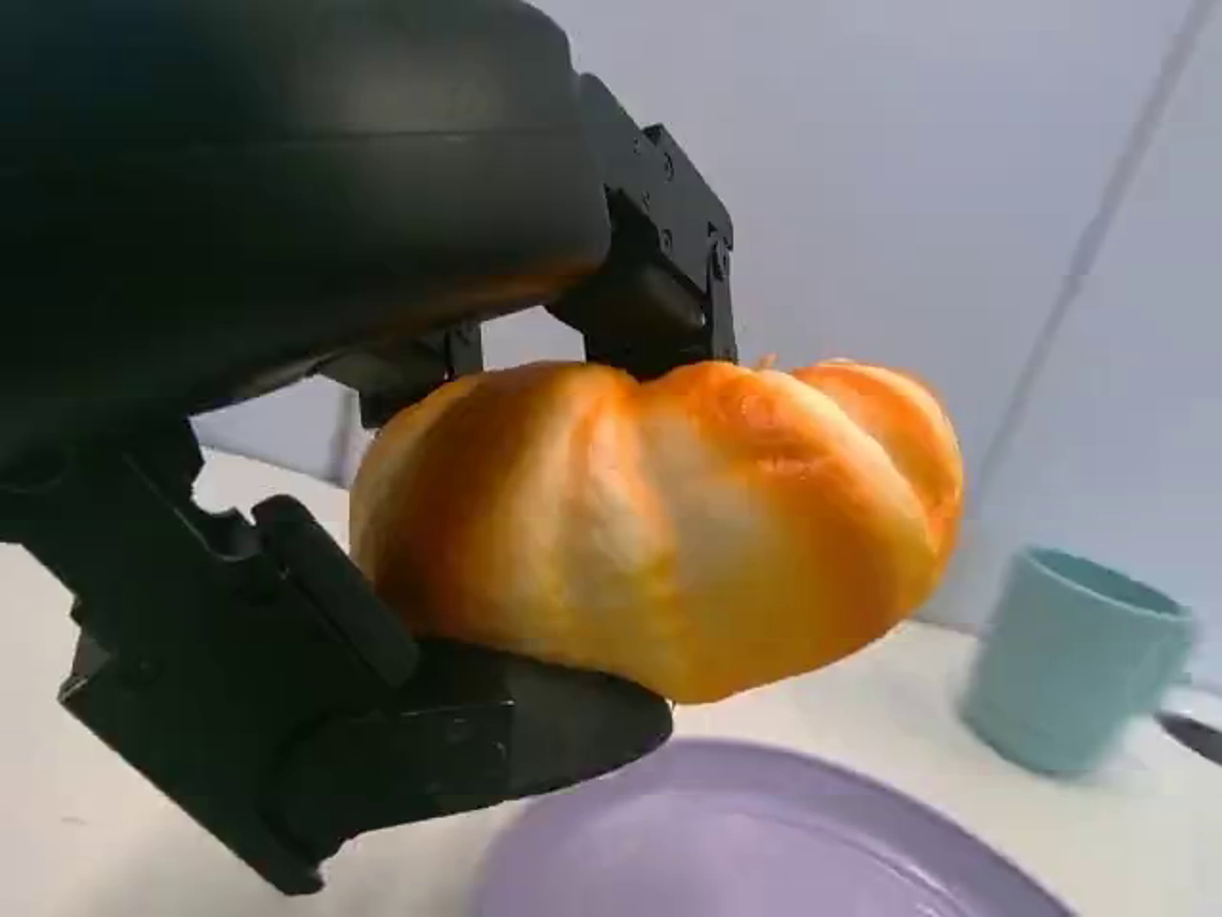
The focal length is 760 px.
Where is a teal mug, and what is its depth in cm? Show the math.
Location: (1083, 650)
Edges: (988, 636), (1158, 704)
Span in the image = sqrt((1158 - 988)**2 + (704 - 636)**2) = 183 px
Actual span ~ 8.9 cm
Distance from the camera = focal length * actual span / span in the image = 760 * 8.9 / 183 = 37.0 cm
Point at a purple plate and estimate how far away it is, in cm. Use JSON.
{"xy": [711, 830], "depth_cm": 25.9}
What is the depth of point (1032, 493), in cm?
46.3
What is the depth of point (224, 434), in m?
0.43
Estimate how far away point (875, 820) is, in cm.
27.2
